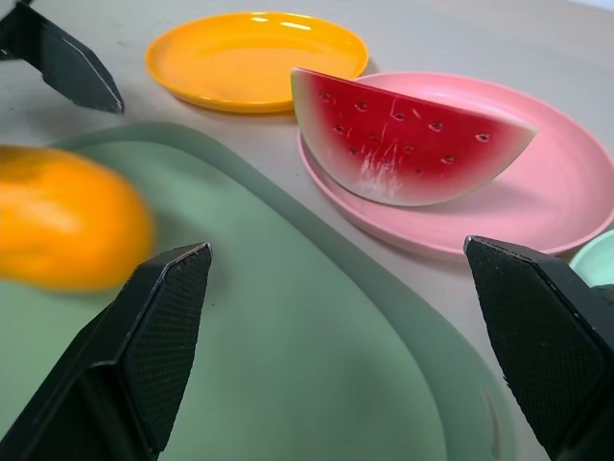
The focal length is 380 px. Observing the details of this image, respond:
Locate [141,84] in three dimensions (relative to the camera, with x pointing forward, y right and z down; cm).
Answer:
(33.5, -14.3, -13.0)

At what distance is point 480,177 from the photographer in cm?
21.0

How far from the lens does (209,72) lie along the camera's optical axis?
0.348m

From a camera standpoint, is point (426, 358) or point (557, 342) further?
point (426, 358)

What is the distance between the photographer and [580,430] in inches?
2.41

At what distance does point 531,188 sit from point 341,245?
130 mm

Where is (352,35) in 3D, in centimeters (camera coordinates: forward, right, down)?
(36.2, 4.9, -18.7)

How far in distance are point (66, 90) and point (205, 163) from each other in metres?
0.092

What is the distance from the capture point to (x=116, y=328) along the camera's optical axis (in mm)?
62

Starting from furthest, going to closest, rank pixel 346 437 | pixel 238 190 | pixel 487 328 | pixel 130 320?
pixel 238 190, pixel 346 437, pixel 487 328, pixel 130 320

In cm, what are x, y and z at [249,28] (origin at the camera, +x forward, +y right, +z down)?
(40.3, -5.6, -21.6)

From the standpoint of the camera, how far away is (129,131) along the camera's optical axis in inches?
11.07

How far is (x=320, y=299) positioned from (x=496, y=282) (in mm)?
106

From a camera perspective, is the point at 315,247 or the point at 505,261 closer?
the point at 505,261

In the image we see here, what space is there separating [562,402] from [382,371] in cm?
9.9

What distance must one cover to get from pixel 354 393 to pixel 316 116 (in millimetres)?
150

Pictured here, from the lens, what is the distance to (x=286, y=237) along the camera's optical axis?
0.211 metres

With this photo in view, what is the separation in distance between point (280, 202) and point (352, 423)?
13.0cm

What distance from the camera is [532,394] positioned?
7.2 centimetres

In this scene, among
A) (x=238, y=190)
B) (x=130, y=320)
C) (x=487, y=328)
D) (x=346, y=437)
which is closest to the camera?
(x=130, y=320)

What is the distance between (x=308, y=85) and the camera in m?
0.214

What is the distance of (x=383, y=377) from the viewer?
0.513ft

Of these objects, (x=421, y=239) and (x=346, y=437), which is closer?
(x=346, y=437)
